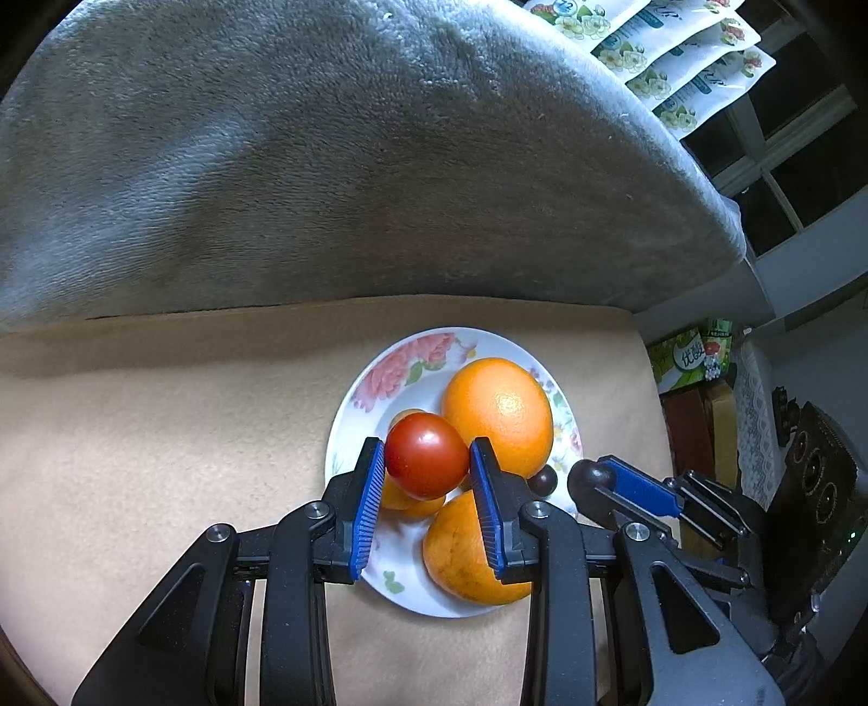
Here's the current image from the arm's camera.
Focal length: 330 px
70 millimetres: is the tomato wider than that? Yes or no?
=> no
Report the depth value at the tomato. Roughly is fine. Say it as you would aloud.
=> one hundred ten millimetres
